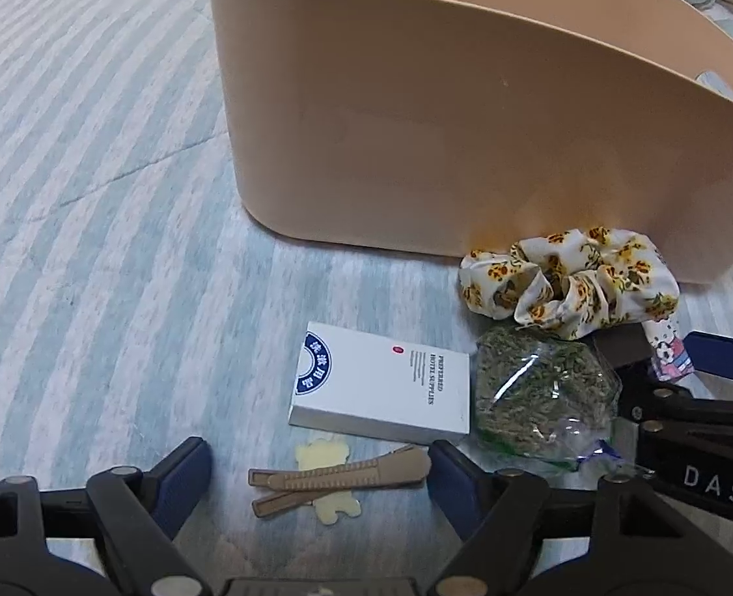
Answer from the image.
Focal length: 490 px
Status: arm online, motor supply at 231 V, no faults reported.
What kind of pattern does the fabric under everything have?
It has pale blue and whitish stripes.
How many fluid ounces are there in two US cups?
Two US cups hold 16 US fluid ounces.
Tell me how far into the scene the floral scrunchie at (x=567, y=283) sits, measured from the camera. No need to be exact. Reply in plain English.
The floral scrunchie at (x=567, y=283) sits 15 cm from the camera.
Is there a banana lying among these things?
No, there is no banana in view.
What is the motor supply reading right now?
The motor supply is reading 231 V.
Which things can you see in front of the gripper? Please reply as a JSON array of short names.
["large beige bin", "scrunchie", "small white box", "clear bag of dried green material", "hair clip", "striped fabric"]
